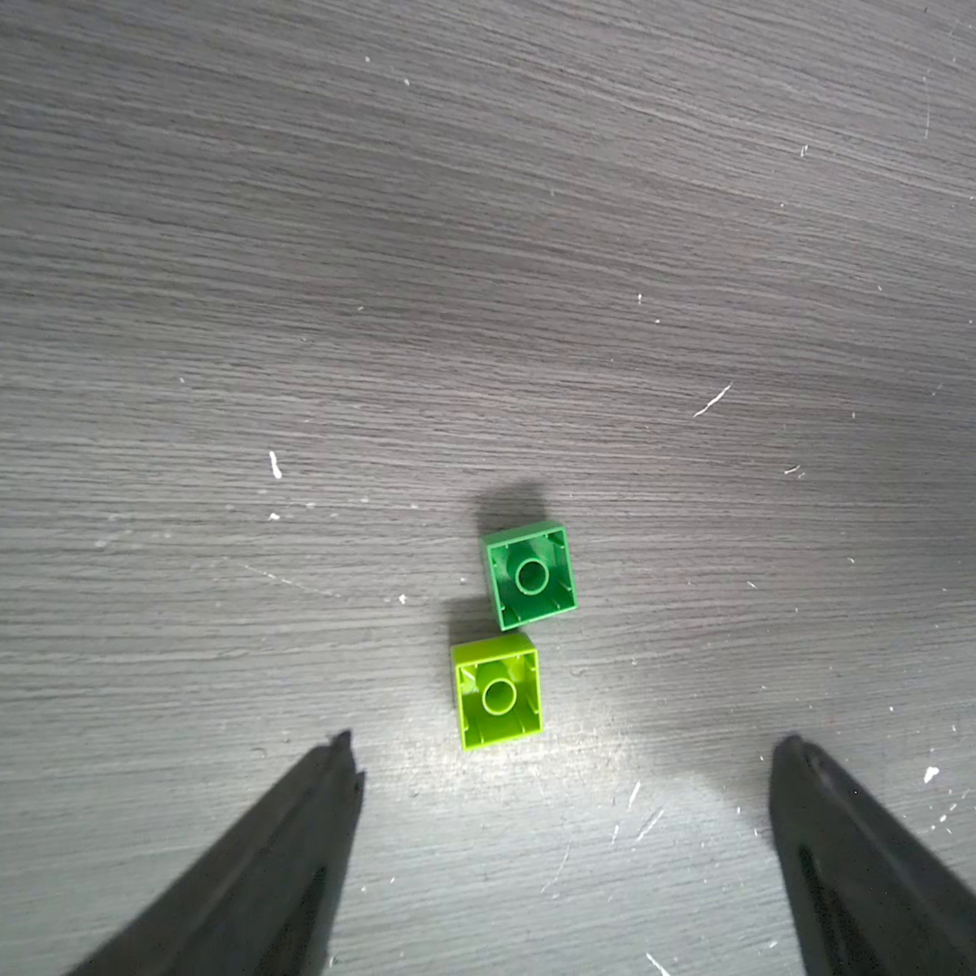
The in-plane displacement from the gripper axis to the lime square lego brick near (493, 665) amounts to 2cm left and 7cm down.
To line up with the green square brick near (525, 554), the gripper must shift left.
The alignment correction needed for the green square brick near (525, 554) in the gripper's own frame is 1cm left and 4cm down.
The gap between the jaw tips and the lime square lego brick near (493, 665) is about 12cm.
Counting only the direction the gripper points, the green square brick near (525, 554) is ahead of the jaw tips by 11cm.
